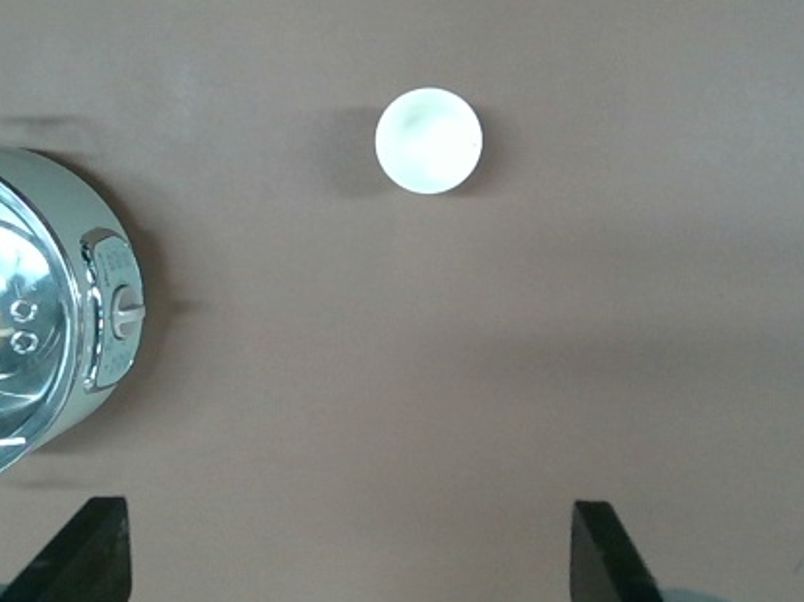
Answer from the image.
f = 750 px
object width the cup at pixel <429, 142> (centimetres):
8.0
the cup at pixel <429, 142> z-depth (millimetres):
572
